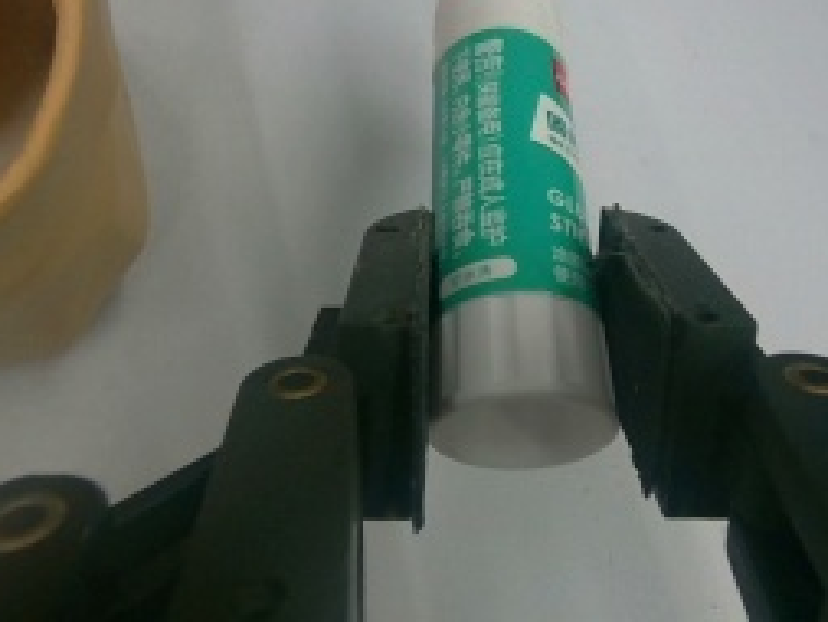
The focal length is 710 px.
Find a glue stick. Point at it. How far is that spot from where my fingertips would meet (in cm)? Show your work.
Where the fingertips would meet: at (509, 269), depth ≈ 11.2 cm
Glue stick: at (525, 410), depth ≈ 7.9 cm
Forward = object depth − fingertip depth = 7.9 − 11.2 = -3.3 cm
Right of the fingertips ≈ -0.1 cm
Down from the fingertips ≈ 1.4 cm
Straight-line distance = √(forward² + right² + down²) = √((-3.3)² + (-0.1)² + 1.4²) = 3.6 cm
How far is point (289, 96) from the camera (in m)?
0.16
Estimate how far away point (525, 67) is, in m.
0.10
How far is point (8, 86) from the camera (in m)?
0.13
